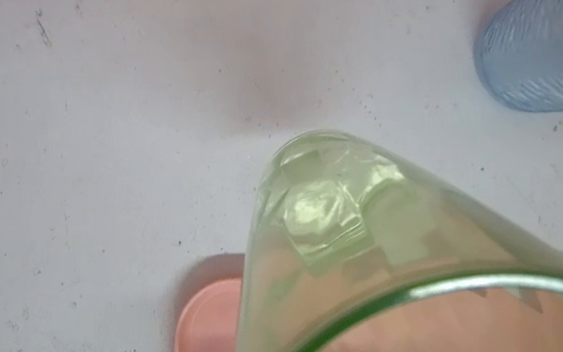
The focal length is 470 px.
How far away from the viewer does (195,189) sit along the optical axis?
0.288m

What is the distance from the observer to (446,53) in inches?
12.07

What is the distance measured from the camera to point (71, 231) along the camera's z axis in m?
0.278

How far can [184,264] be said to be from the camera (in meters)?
0.289

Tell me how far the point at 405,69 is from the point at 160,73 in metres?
0.154

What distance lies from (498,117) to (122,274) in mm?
252

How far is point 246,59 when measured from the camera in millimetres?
289

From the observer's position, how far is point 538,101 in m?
0.278

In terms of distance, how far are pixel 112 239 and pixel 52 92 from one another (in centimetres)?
9.2

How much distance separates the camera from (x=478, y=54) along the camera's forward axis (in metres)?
0.303

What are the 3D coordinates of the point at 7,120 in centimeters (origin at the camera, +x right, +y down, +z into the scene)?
(-16.8, -3.2, 26.9)

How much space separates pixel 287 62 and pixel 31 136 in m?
0.163

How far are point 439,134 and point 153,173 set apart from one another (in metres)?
0.180

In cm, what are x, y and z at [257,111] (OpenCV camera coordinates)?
(-1.6, -3.8, 29.1)

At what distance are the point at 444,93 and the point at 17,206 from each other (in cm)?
27.3

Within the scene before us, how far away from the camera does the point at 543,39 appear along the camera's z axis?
24.1 centimetres

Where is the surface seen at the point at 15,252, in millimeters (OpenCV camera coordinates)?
(-162, 43, 274)

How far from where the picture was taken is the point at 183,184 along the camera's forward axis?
0.940ft
